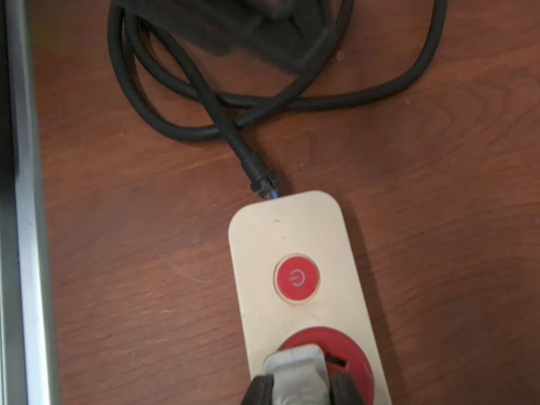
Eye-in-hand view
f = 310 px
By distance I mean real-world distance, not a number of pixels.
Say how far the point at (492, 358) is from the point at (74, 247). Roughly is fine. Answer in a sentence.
That's roughly 8 inches.
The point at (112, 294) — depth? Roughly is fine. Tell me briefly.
Close to 6 inches.
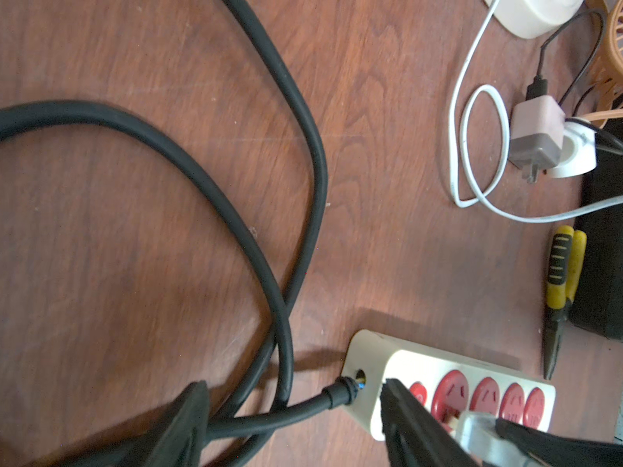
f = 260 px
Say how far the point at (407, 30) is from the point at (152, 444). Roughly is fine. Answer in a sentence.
That's roughly 8 inches.
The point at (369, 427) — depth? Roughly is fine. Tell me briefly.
Close to 5 inches.
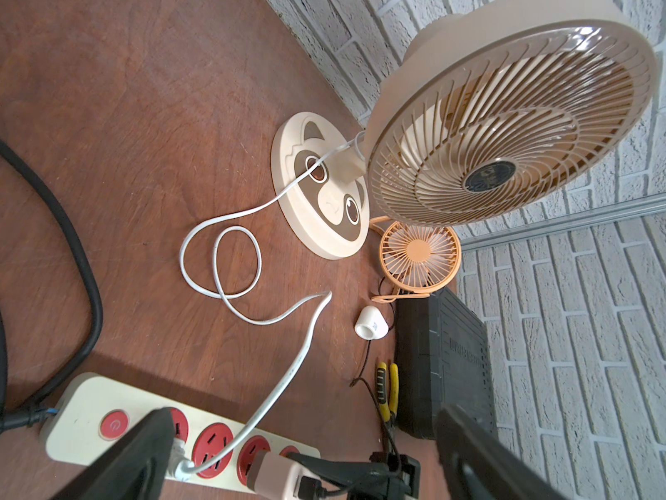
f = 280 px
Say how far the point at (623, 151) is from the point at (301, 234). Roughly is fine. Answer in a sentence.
That's roughly 28 inches.
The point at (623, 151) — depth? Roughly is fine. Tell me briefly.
Close to 25 inches.
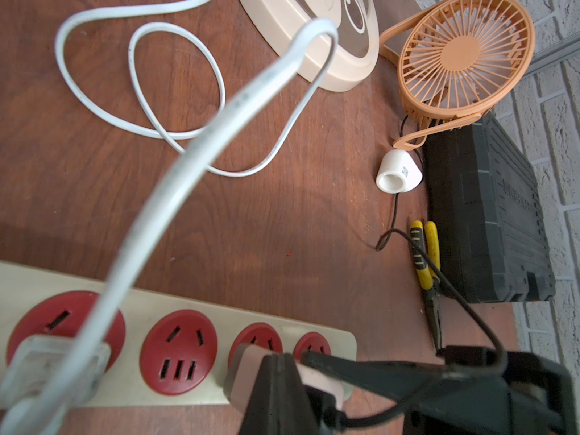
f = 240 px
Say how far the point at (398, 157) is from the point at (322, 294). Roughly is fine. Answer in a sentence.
That's roughly 7 inches.
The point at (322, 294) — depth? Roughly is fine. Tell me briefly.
Close to 8 inches.
